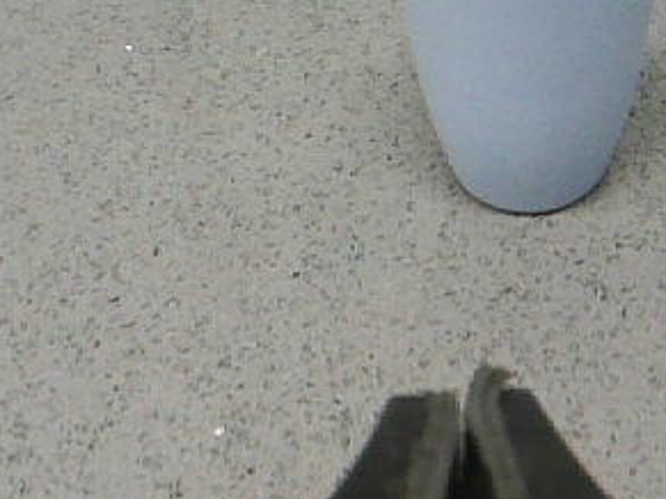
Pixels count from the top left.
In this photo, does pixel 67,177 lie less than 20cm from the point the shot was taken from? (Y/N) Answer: N
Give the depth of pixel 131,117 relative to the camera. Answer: 42.1cm
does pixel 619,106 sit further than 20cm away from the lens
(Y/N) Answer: Y
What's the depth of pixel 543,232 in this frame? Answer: 35.7cm
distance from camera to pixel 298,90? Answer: 42.0cm
